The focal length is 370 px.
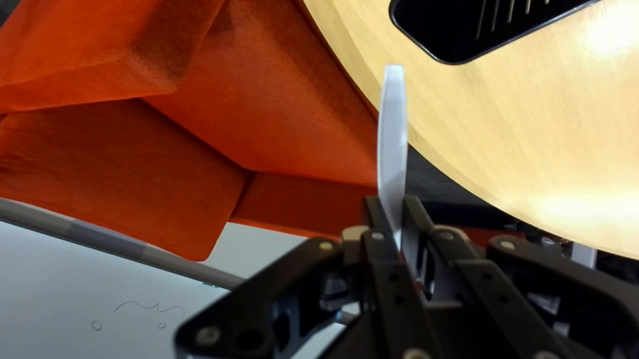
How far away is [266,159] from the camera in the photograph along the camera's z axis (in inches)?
44.54

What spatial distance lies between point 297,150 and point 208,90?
10.90 inches

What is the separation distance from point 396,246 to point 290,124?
0.741 m

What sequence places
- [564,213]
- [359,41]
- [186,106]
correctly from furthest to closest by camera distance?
[186,106] → [564,213] → [359,41]

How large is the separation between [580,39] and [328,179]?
848 mm

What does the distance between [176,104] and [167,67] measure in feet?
1.672

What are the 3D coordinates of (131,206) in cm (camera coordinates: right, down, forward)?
(-52.6, 7.1, 100.7)

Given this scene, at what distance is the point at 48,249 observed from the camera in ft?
5.586

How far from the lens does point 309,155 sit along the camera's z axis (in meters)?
0.982

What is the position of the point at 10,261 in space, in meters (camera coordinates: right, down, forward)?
(-1.377, 0.355, 1.617)

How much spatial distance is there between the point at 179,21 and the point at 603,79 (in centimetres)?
47.8

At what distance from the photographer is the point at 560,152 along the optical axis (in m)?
0.480

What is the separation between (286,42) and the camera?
0.615 meters

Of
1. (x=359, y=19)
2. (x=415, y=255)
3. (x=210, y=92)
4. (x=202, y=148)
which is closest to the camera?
(x=415, y=255)

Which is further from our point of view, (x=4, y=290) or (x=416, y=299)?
(x=4, y=290)

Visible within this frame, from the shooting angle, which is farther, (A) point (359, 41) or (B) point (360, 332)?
(A) point (359, 41)

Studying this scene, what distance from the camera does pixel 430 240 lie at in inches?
4.97

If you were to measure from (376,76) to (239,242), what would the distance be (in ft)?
6.477

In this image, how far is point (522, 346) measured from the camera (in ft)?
0.236

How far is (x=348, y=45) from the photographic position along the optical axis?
40.2 cm

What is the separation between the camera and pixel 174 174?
109.7cm

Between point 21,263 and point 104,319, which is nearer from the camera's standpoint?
point 21,263

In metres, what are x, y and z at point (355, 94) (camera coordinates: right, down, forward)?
(0.069, -0.184, 0.780)
